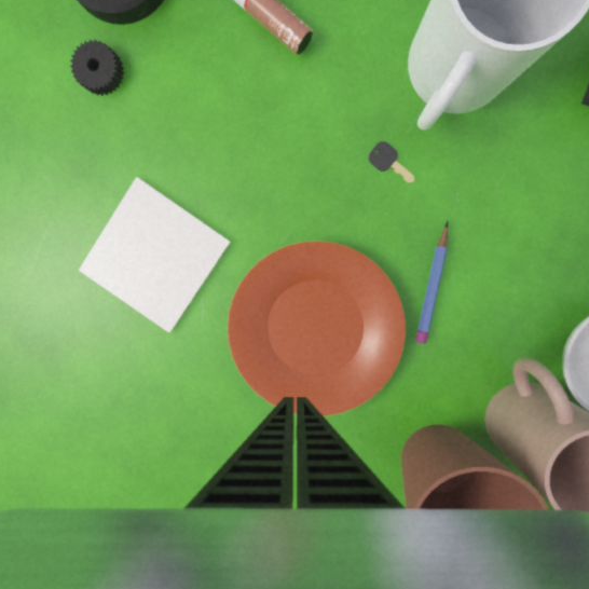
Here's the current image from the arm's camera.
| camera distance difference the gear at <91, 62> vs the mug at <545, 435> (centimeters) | 6.2 |
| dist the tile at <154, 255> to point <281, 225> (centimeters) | 11.2 |
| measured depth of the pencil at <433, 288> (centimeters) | 34.2 |
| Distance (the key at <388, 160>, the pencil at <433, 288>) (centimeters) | 11.2 |
